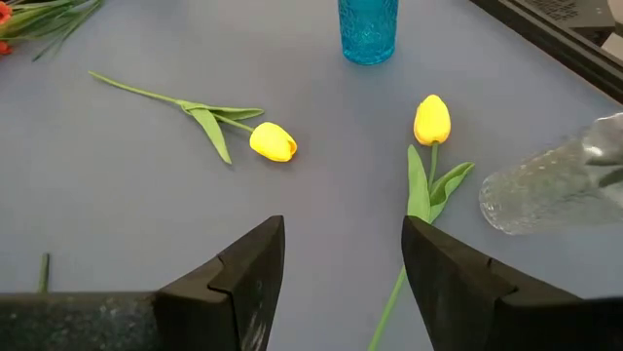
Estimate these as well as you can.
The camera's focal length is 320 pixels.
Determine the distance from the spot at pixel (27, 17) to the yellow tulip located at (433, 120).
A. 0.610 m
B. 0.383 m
A
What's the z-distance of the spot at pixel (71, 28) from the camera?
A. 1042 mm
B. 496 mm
B
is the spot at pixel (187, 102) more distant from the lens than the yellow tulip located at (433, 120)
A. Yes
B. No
A
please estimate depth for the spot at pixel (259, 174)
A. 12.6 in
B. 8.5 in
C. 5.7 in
A
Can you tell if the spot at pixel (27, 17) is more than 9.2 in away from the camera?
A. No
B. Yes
B
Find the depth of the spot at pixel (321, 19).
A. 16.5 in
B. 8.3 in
A
